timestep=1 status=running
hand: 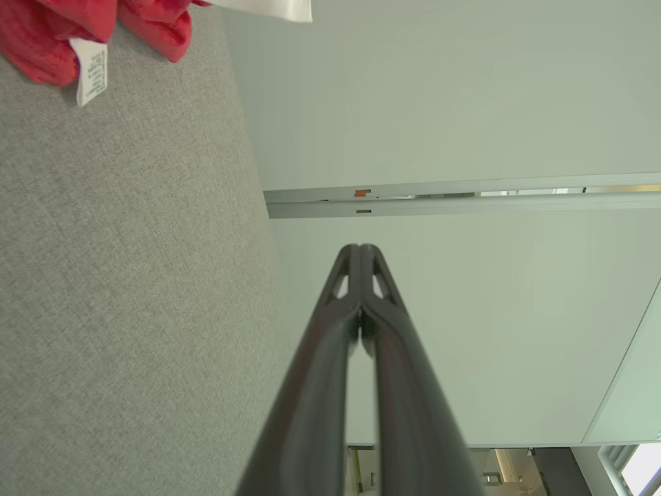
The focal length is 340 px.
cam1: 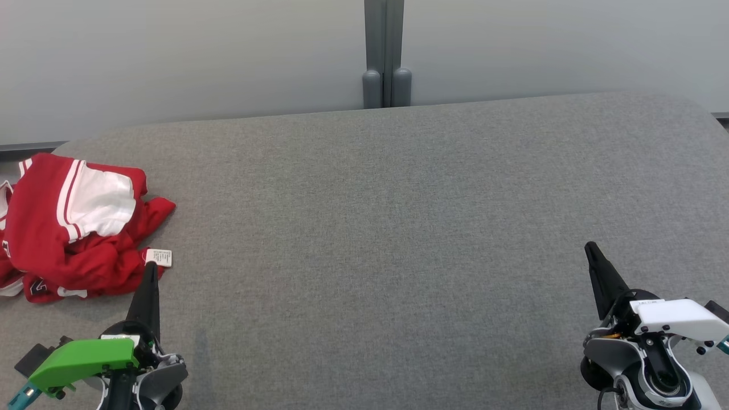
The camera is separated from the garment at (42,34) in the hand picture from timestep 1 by 13.2cm.
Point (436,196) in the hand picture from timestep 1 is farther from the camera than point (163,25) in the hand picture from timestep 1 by 53.8cm.
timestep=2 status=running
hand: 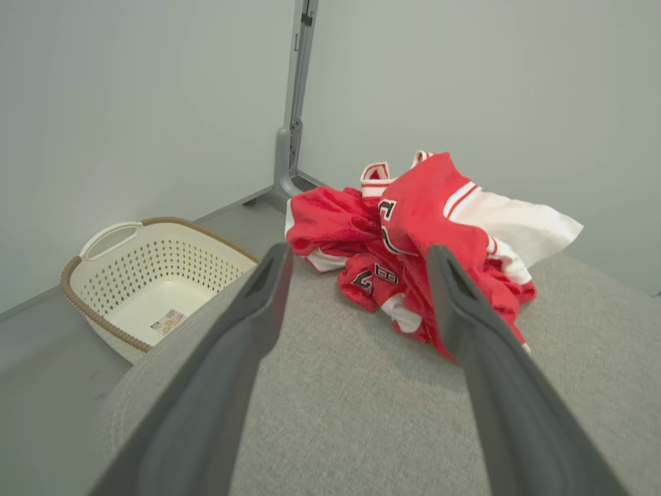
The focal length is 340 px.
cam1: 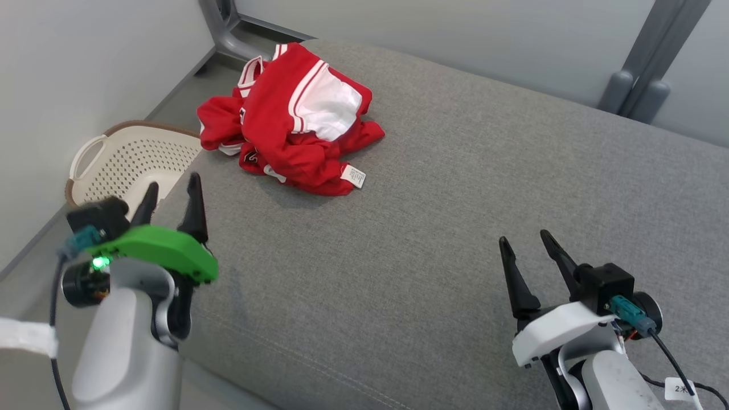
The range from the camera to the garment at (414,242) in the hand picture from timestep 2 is 22.5cm.
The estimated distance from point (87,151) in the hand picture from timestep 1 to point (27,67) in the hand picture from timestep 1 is 4.4cm.
